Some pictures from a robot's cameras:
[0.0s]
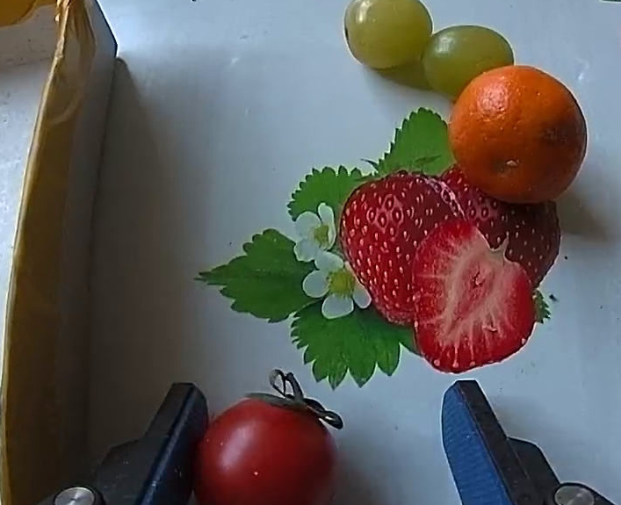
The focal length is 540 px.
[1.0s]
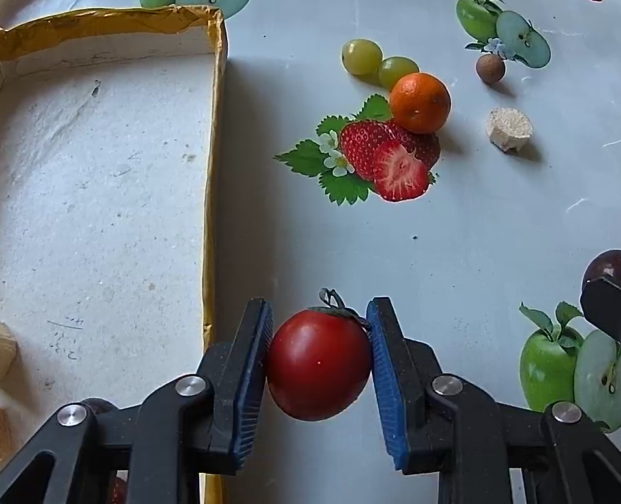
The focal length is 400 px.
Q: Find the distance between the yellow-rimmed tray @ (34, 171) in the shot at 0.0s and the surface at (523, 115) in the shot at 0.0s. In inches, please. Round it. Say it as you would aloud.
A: four inches
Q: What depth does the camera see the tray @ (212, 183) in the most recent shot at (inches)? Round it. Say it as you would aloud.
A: six inches
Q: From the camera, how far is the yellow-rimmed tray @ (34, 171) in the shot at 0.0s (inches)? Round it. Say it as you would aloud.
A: four inches
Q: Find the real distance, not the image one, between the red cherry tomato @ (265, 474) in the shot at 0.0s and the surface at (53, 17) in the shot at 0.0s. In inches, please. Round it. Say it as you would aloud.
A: six inches
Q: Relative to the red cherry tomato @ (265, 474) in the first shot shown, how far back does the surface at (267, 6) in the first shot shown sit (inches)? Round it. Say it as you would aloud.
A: three inches
